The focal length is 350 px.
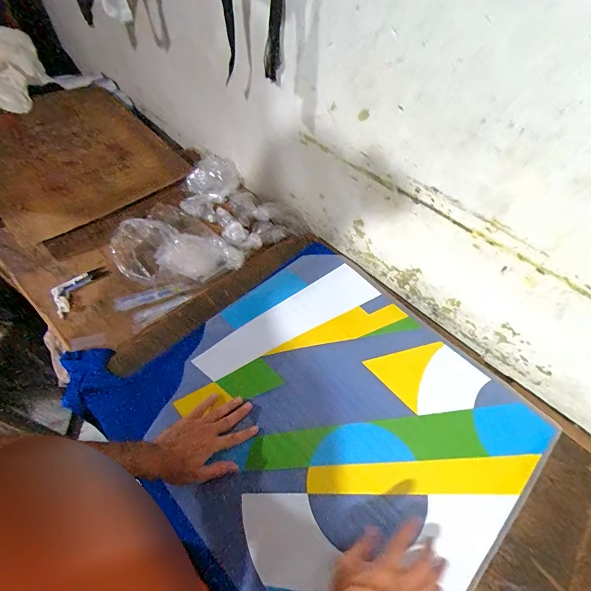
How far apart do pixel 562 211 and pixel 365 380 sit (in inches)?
16.42

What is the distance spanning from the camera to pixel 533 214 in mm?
525

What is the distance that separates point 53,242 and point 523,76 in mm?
964

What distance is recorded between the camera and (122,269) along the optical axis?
0.788 meters

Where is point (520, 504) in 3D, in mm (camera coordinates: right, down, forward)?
(366, 342, 573)

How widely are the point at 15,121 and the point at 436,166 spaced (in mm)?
1144

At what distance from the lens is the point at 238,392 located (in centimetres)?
65.0

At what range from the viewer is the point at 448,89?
1.659ft

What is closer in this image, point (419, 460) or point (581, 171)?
point (581, 171)

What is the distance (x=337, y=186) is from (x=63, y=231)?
65.4 centimetres

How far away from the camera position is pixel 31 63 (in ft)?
3.756

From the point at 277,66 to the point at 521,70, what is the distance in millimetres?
431

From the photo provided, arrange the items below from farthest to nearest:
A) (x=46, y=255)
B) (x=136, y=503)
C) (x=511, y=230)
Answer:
(x=46, y=255)
(x=511, y=230)
(x=136, y=503)

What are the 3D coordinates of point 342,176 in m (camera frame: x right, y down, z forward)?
(0.101, -0.258, 0.759)

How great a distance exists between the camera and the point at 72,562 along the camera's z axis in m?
0.430

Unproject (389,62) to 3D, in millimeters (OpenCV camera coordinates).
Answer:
(147, -365, 551)

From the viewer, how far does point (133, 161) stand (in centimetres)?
99.7

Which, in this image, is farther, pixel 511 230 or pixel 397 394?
pixel 397 394

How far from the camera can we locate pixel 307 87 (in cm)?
68.0

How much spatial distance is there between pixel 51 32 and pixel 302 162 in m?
0.879

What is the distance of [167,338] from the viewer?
0.717 metres

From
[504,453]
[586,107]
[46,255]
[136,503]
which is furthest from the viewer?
[46,255]

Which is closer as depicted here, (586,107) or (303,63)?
(586,107)
